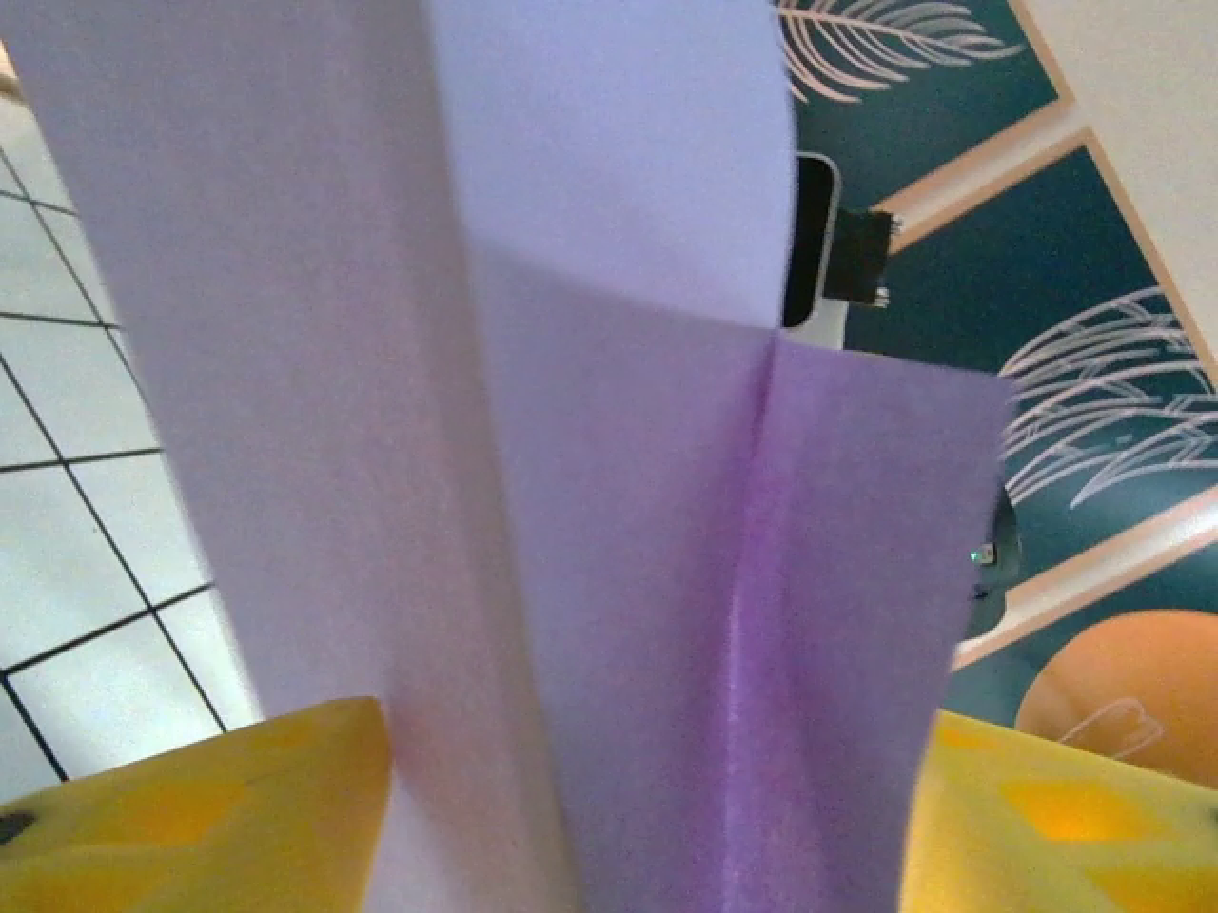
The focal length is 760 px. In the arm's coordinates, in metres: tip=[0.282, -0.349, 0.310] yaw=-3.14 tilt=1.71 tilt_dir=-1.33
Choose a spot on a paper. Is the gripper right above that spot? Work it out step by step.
Paper: pixel (628, 552)
Where the gripper would land: (441, 828)
Gap right in the picture ≈ -0.023 m (measured parallel to the ground, though from here the point appears right of the landing spot)
Gap up in the picture ≈ -0.013 m (measured parallel to the ground, though from here the point appears above the landing spot)
Picture right, in the arm's axes = (cos(yaw), sin(yaw)) = (cos(-3.14), sin(-3.14)) = (-1.000, -0.002)
Picture up, in the arm's axes = (-sin(yaw), cos(yaw)) = (0.002, -1.000)
Move = gap right · picture right + gap up · picture up = -0.023 · (-1.000, -0.002) + (-0.013) · (0.002, -1.000) = (0.023, 0.013) m
New position = tip + move = (0.282, -0.349) + (0.023, 0.013) = (0.305, -0.336) m
Distance to move = √(0.023² + 0.013²) = 0.026 m
Lined up (within 0.02 m)? 0.026 ≥ 0.02, so no
